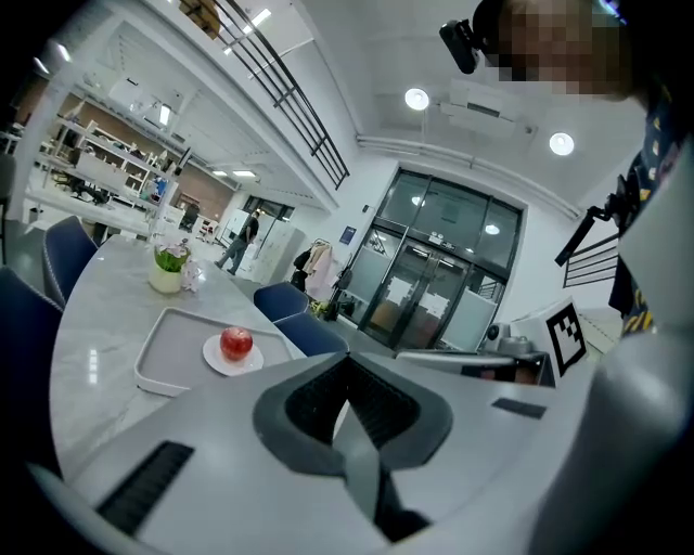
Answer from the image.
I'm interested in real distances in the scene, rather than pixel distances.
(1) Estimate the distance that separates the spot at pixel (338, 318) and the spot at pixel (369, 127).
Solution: Best guess: 531.7 cm.
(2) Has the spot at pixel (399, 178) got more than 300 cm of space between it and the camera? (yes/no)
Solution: yes
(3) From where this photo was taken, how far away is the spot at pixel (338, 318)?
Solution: Close to 398.1 cm.
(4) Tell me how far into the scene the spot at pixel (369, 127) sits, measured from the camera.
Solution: 368.9 cm, roughly.
